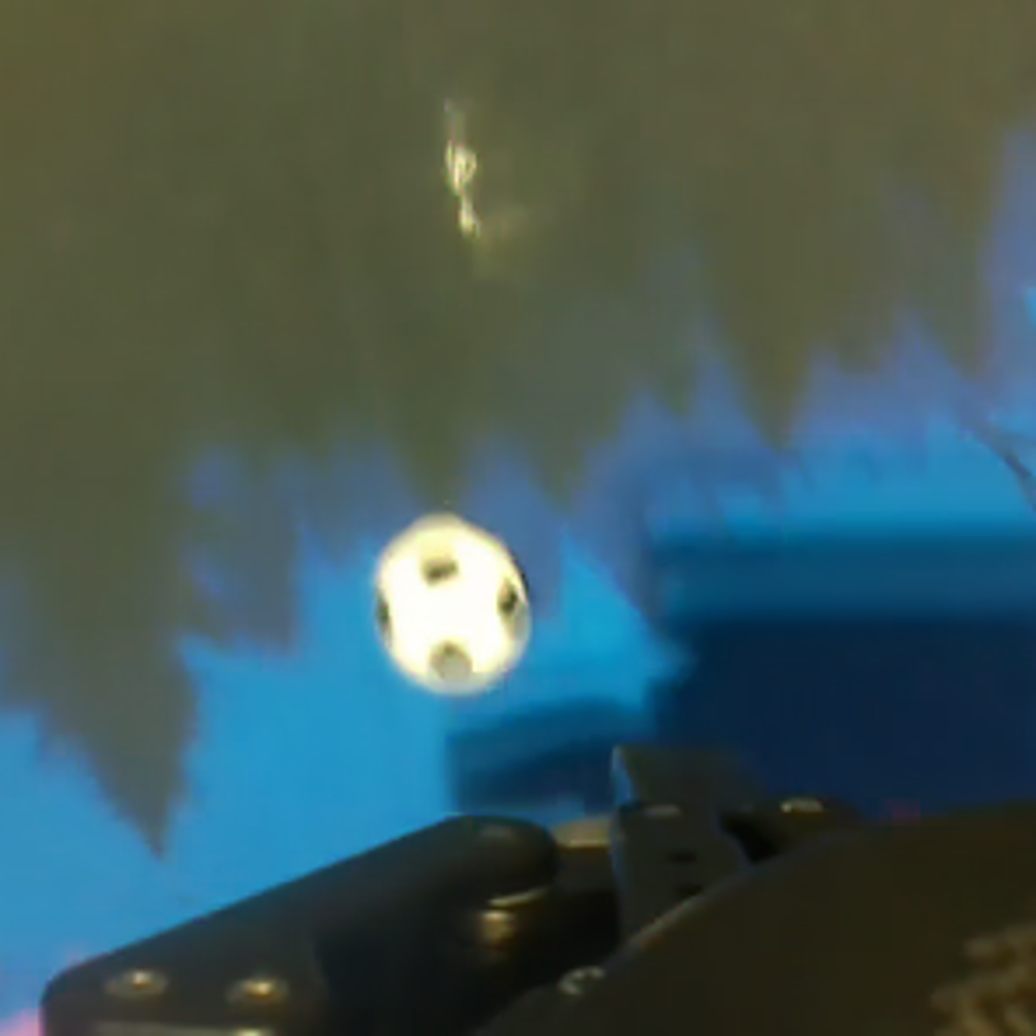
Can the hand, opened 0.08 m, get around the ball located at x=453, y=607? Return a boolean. true
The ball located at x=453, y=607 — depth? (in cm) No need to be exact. Roughly 36 cm.
